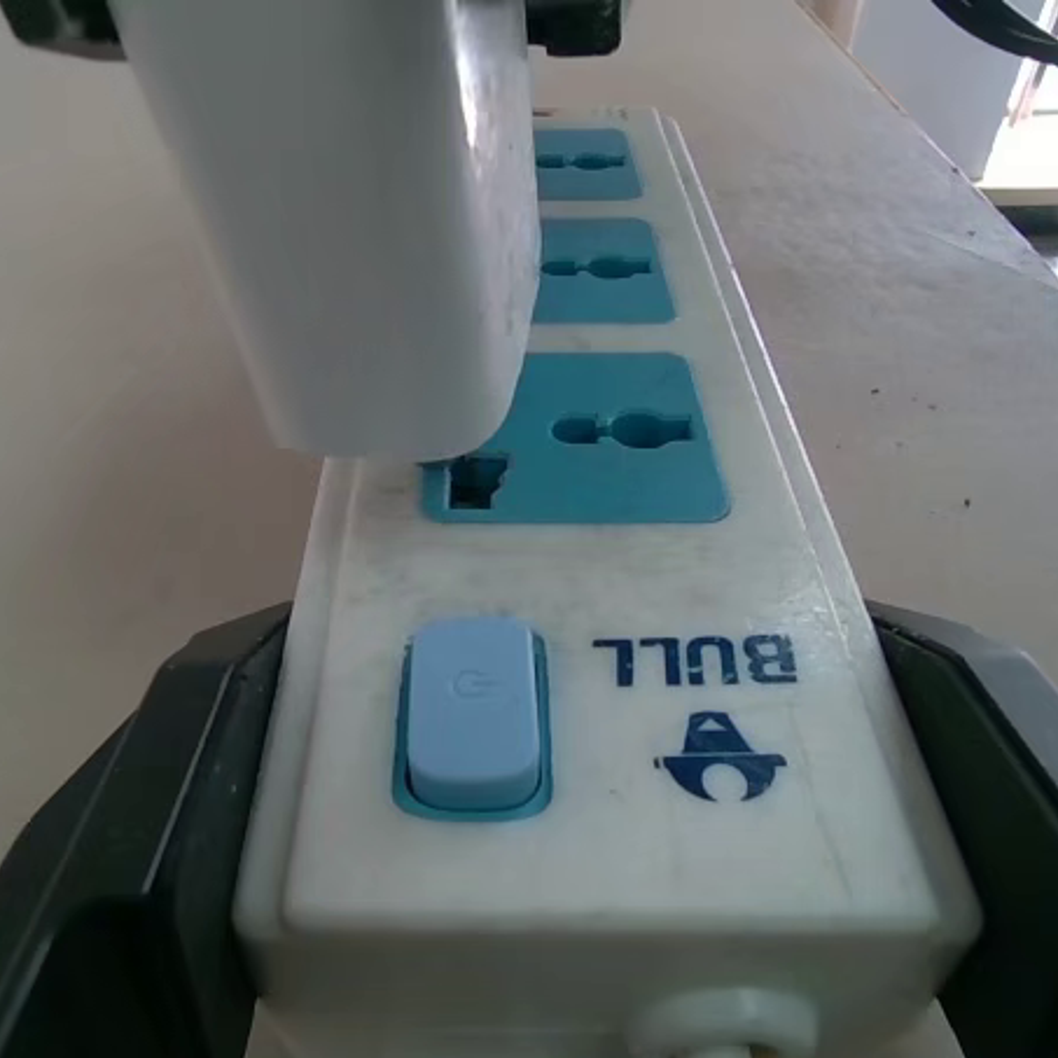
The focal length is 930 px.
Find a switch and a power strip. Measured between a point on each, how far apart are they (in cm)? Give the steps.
Switch: pixel (475, 736), depth ≈ 7.6 cm
Power strip: pixel (736, 874), depth ≈ 7.0 cm
Difference in the image plane ≈ 2.2 cm
Depth difference = 7.6 - 7.0 = 0.6 cm
Distance = sqrt(difference in the image plane^2 + depth difference^2) = sqrt(2.2^2 + 0.6^2) = 2.3 cm
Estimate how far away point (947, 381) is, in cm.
17.0
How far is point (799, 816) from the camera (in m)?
0.073
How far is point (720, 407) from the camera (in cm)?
11.4
